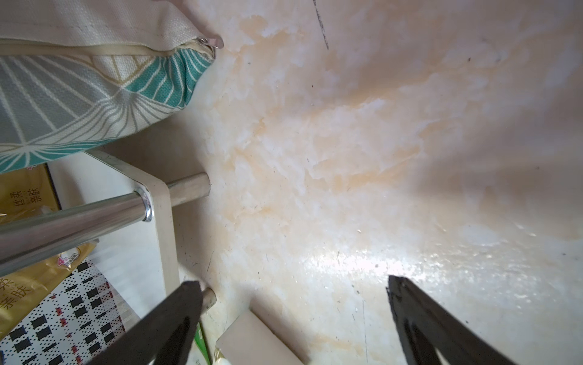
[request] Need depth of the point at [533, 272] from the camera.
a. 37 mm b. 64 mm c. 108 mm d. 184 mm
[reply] c
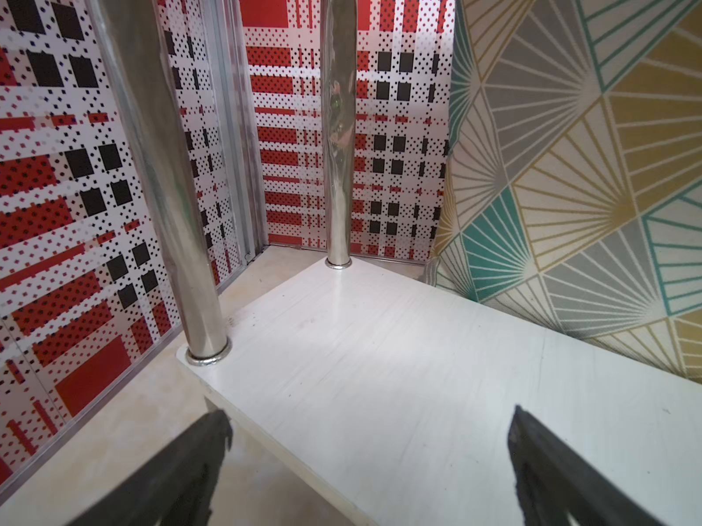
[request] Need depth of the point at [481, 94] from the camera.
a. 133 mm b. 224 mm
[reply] b
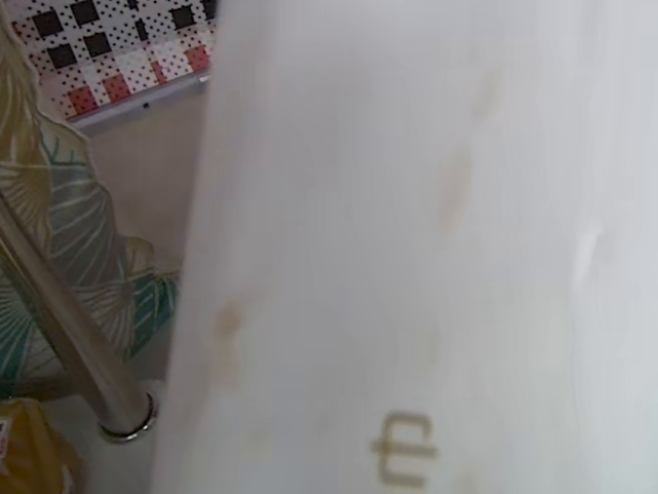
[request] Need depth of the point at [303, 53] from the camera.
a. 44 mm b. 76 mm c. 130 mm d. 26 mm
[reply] b
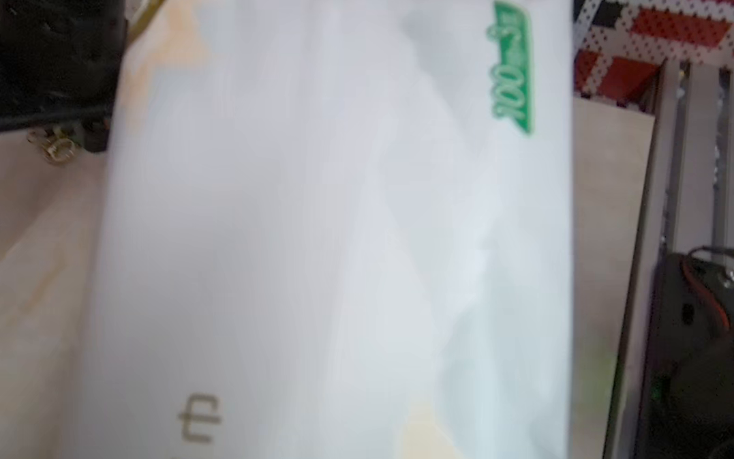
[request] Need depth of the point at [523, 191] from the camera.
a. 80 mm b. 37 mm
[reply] a
